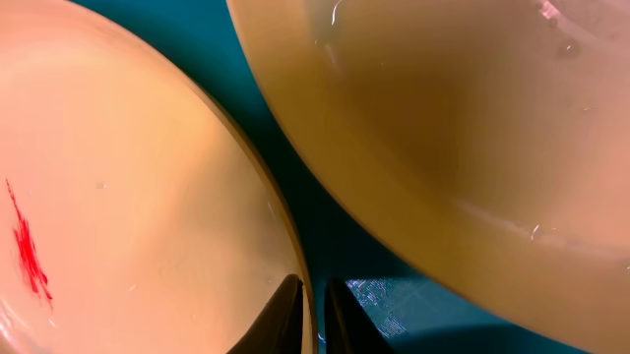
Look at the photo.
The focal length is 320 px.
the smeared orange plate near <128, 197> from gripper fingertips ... 2.9 in
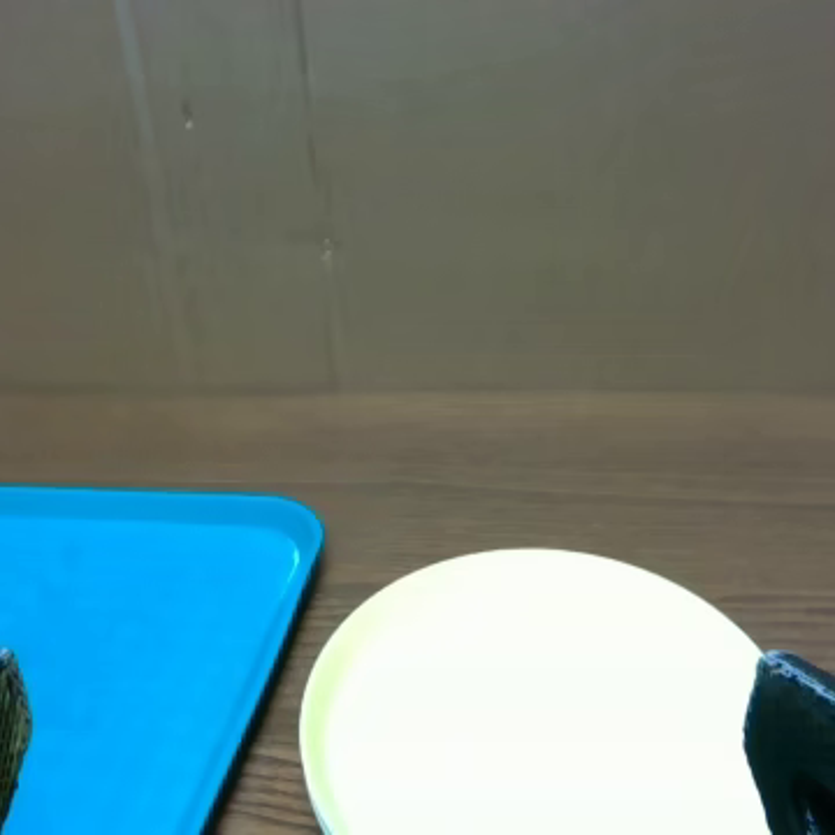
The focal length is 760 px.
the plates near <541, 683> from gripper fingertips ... 10.0 in
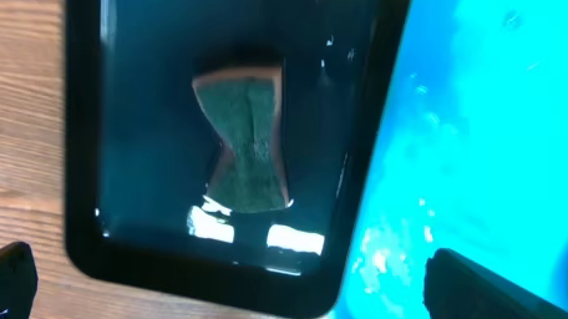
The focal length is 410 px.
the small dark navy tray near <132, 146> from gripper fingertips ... 8.0 in
